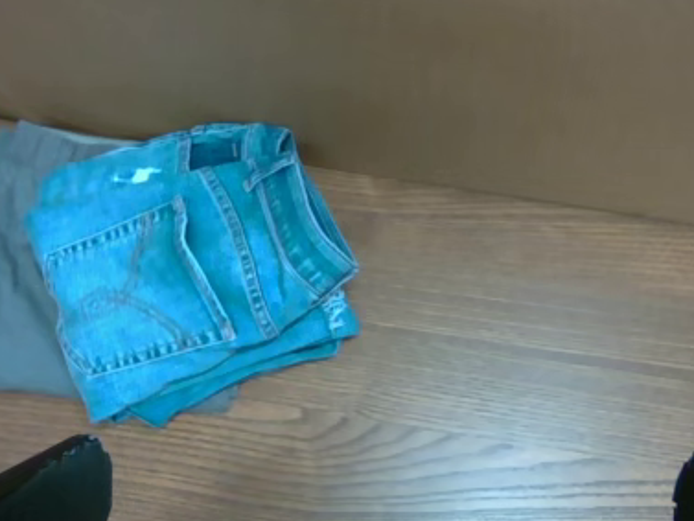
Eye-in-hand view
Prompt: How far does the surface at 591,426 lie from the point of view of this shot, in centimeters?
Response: 52.5 centimeters

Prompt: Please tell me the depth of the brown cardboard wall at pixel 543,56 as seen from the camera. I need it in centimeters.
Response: 43.8 centimeters

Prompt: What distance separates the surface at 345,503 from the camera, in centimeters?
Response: 50.6 centimeters

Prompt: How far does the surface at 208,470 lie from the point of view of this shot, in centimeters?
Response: 52.1 centimeters

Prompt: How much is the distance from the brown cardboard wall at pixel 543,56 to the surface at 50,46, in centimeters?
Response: 42.4 centimeters

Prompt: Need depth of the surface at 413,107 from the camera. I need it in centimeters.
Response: 52.3 centimeters

